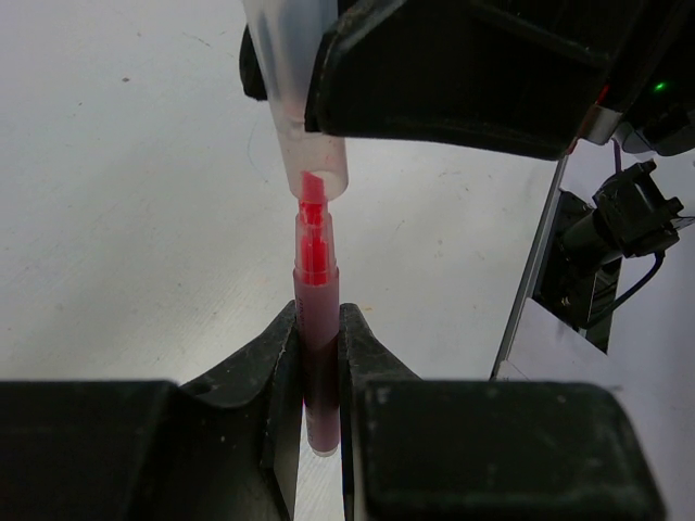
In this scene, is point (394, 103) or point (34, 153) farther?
point (34, 153)

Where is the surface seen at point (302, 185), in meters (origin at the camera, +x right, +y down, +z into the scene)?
(-0.007, -0.016, 0.084)

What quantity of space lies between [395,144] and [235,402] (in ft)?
1.644

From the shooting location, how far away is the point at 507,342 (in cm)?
44.9

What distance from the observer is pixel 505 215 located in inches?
21.16

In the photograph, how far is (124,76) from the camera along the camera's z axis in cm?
43.9

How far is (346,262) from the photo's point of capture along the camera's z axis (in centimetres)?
42.8

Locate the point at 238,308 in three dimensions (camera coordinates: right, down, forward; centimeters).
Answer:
(-8.8, 3.8, 37.1)

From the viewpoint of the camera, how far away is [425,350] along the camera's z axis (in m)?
0.413

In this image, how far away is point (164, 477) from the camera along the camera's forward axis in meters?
0.039

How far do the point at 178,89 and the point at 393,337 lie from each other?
1.132 feet

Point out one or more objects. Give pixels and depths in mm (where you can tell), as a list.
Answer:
- clear cap (293, 109)
- red marker (315, 271): 98 mm

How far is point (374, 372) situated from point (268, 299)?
30.8 cm

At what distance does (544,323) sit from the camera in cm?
47.7

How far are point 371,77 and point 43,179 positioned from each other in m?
0.399

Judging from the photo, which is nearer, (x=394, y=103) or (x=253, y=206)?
(x=394, y=103)

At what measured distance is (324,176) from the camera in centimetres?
8.1
